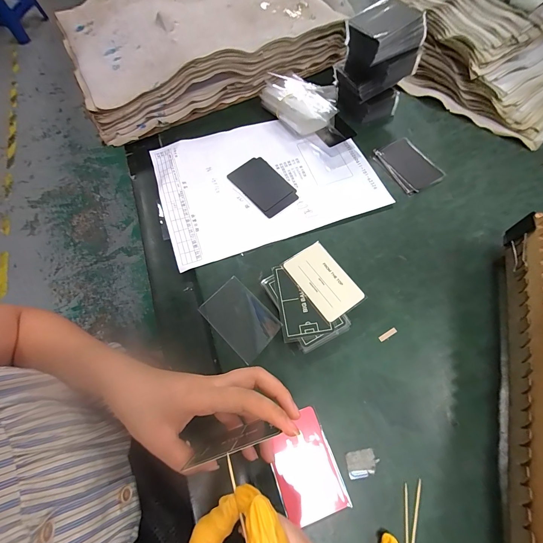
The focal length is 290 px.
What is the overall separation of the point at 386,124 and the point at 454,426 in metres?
0.42

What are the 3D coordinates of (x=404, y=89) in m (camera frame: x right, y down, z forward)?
(0.220, -0.301, 0.474)

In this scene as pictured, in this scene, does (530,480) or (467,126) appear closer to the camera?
(530,480)

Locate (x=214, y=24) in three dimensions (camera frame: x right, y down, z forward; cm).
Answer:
(-8.7, -37.8, 44.0)

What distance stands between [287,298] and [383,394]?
13.8cm

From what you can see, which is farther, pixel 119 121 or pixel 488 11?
pixel 488 11

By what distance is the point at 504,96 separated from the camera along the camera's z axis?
1.437 ft

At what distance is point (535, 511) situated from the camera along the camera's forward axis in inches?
8.56

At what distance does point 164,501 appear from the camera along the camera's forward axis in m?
0.29

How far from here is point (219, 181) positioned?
0.40 m

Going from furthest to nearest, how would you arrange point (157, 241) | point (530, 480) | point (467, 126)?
point (467, 126) > point (157, 241) > point (530, 480)

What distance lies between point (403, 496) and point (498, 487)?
0.09m

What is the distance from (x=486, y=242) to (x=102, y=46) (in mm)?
606

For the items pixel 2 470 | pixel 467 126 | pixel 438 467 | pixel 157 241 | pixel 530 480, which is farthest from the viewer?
pixel 467 126

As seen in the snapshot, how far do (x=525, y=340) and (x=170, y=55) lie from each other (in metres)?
0.54

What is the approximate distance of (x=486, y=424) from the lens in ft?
0.92

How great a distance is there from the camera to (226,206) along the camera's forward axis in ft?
1.27

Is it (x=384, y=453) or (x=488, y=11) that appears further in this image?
(x=488, y=11)

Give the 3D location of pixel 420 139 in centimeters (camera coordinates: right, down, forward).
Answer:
(22.9, -20.2, 44.1)

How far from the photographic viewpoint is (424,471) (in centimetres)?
26.8

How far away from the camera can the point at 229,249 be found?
36.1cm

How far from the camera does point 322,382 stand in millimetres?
299

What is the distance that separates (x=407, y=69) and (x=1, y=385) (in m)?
0.57
